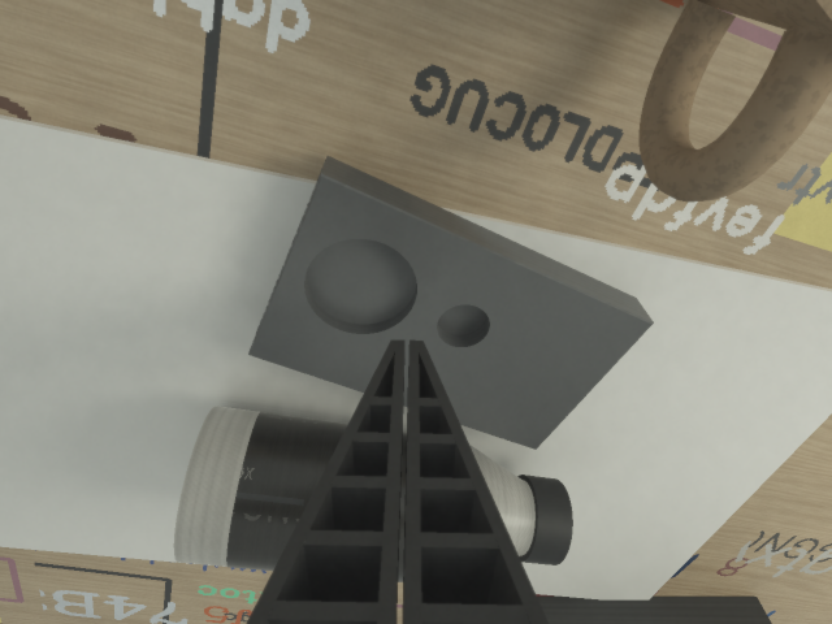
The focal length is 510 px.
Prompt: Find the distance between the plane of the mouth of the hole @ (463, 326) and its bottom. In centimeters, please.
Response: 0.6 cm

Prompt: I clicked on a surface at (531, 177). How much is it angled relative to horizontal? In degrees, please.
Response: 0 degrees

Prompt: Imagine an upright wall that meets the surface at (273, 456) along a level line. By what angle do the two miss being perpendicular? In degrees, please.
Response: 76 degrees

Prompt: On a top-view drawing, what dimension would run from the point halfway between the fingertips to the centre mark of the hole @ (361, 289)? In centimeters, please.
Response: 1.4 cm

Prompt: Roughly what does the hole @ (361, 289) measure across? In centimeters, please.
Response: 3.1 cm

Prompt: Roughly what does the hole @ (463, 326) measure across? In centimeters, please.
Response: 1.6 cm

